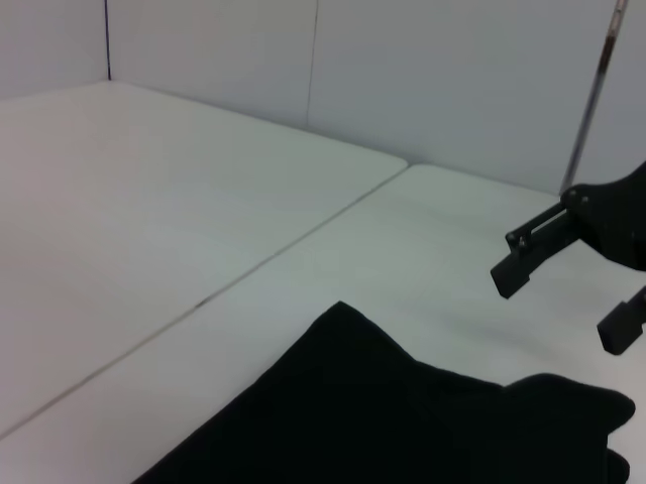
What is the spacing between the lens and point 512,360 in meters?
0.46

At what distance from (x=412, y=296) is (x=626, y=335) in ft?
0.63

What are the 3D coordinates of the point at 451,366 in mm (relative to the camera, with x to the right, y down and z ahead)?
(98, 88, 448)

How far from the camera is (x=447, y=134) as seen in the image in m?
0.84

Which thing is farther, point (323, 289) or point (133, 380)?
point (323, 289)

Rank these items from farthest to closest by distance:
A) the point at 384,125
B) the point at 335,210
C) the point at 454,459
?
the point at 384,125 > the point at 335,210 > the point at 454,459

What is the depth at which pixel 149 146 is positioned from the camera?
0.80m

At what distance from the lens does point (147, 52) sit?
3.381 feet

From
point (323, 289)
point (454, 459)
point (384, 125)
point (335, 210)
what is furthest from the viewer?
point (384, 125)

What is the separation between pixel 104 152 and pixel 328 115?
0.33 metres

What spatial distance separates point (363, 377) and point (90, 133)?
574 millimetres

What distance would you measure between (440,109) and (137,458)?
2.074 ft

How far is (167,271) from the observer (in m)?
0.52

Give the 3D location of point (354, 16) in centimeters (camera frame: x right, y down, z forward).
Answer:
(5.2, -31.2, 84.2)

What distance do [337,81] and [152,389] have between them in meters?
0.61

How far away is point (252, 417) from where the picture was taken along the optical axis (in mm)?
378

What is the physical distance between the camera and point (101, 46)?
104.5 cm

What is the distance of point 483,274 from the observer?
23.03 inches

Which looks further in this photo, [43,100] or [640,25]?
[43,100]

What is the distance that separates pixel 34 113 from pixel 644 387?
81.7cm

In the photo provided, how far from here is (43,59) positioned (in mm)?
959

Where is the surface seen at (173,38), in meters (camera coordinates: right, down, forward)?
(-0.231, -0.334, 0.998)

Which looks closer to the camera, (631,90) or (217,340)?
(217,340)
